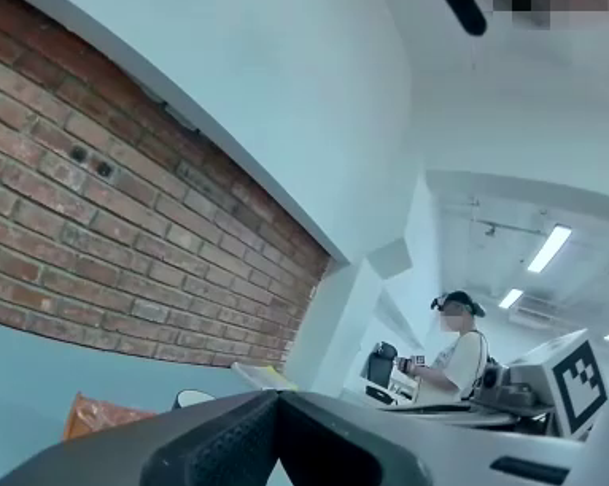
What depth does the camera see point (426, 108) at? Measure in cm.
about 155.7 cm
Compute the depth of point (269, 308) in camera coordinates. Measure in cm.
about 97.9 cm
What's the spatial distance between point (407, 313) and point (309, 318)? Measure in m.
about 1.774 m
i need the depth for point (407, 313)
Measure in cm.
about 250.0 cm
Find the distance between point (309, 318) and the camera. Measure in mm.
about 1176 mm
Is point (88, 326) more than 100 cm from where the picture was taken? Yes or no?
no
